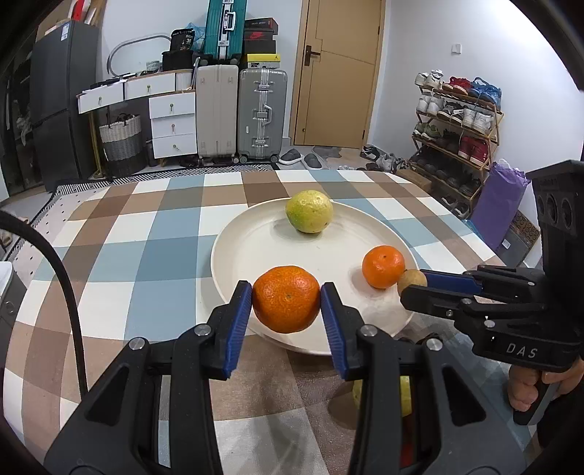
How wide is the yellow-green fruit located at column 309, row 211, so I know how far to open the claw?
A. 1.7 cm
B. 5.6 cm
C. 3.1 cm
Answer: B. 5.6 cm
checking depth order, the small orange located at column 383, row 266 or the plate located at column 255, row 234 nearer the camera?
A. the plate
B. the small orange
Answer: B. the small orange
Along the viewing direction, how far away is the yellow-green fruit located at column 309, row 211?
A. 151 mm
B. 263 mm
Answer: B. 263 mm
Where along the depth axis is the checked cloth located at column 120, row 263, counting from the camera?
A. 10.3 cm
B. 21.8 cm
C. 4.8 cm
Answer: B. 21.8 cm
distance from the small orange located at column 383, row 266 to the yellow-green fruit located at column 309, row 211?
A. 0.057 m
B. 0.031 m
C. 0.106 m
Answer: C. 0.106 m
